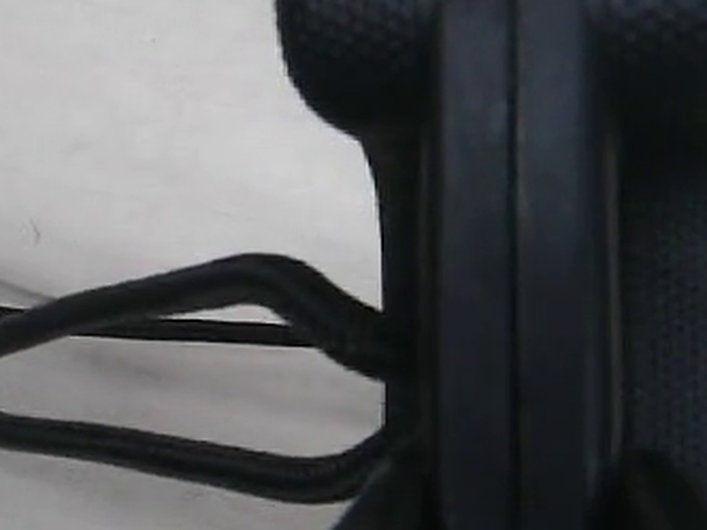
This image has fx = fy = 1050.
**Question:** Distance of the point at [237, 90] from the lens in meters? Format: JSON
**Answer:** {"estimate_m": 0.346}

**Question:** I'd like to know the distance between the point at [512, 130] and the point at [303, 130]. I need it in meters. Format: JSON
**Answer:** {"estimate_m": 0.239}

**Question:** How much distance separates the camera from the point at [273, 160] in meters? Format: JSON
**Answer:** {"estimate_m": 0.343}

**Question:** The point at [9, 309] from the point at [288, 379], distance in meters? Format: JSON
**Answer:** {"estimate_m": 0.095}

